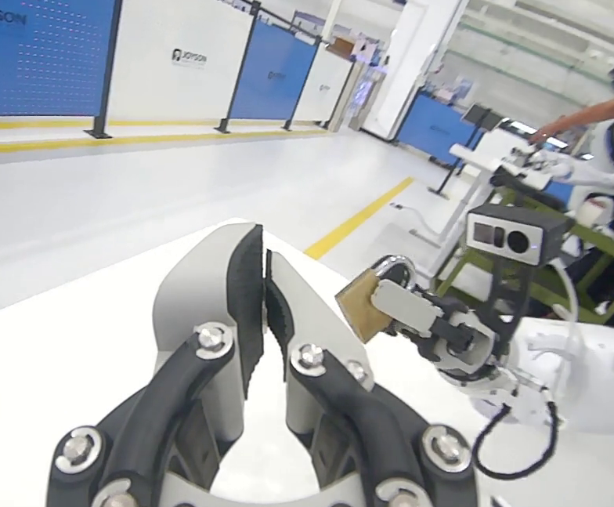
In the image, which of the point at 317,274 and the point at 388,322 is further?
the point at 317,274

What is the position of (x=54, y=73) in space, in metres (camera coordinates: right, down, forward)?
(-1.416, -1.018, 1.961)

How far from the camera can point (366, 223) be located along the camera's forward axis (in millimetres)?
3055

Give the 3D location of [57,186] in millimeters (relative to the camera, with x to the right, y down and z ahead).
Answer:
(-1205, -324, 1703)

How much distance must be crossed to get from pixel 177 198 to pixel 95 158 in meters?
0.542

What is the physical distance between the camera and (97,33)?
206.8 centimetres

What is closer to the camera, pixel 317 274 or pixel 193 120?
pixel 317 274

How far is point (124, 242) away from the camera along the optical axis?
1597mm

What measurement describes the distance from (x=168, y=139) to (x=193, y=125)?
1.977 feet

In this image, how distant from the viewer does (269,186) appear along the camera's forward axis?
2838mm

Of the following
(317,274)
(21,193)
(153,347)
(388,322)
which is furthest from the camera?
(21,193)

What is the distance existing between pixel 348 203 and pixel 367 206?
241 mm

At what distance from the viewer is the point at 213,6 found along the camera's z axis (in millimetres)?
2766

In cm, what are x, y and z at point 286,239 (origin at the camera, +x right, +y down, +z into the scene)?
(-12.7, -8.4, 225.9)

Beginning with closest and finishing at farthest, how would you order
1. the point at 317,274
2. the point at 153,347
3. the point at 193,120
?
the point at 153,347
the point at 317,274
the point at 193,120

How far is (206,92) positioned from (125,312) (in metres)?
3.175

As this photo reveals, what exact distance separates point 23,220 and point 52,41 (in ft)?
3.678

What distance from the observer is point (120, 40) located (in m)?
2.239

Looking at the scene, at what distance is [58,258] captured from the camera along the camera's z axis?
4.397 ft

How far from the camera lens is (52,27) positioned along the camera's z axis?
1.827 meters

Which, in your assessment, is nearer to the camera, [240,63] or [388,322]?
[388,322]

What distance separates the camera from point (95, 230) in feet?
5.152

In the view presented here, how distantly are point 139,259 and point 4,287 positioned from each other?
0.934 meters
